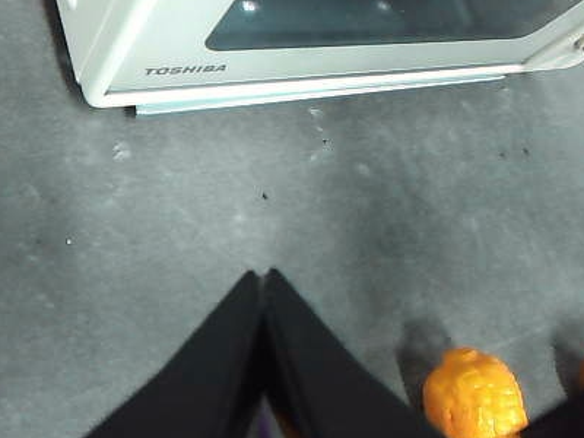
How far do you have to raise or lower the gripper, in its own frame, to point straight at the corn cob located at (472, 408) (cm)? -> down: 16.2 centimeters
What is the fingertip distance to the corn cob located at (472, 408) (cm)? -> approx 23.7 centimeters
